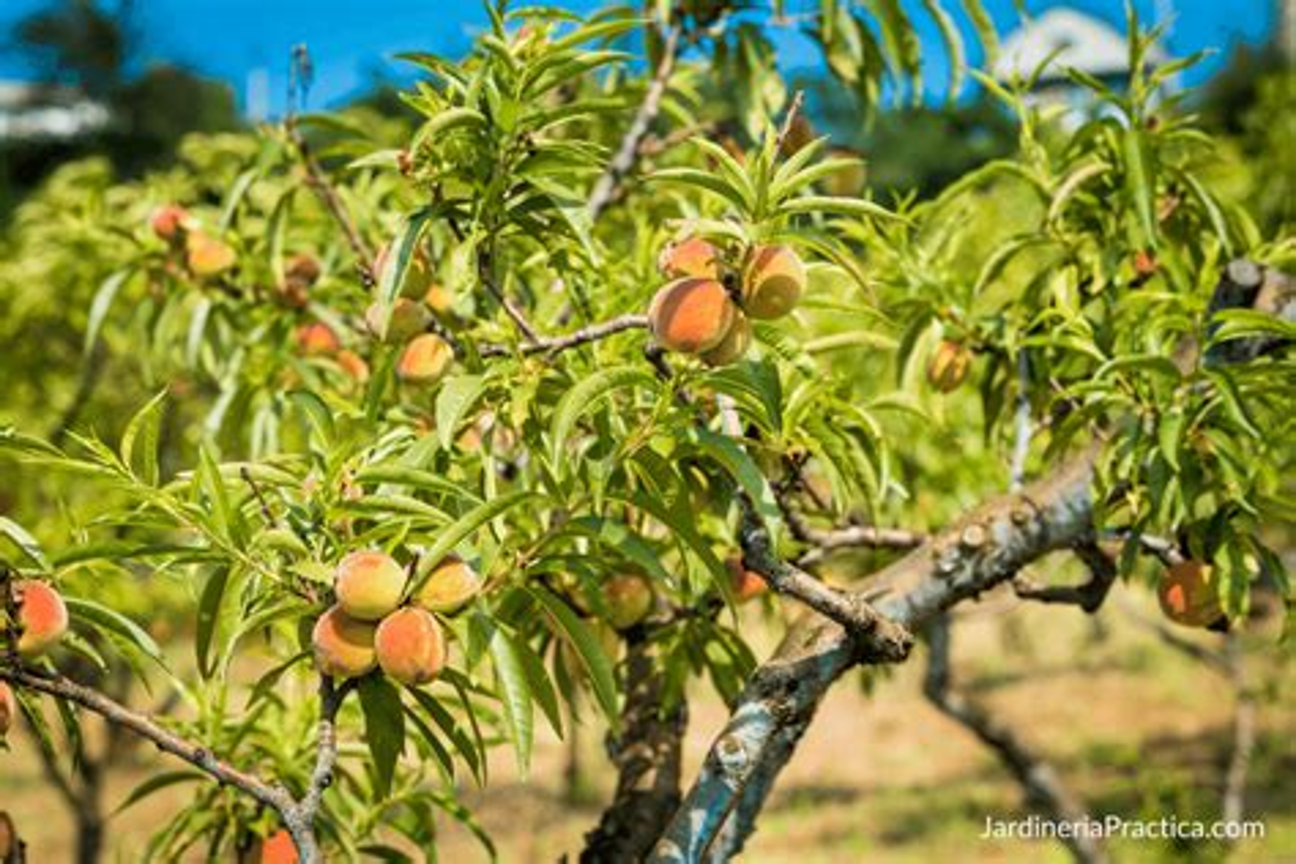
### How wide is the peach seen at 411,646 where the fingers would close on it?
0.05 meters

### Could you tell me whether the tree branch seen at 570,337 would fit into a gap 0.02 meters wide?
yes

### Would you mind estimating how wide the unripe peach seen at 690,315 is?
0.06 meters

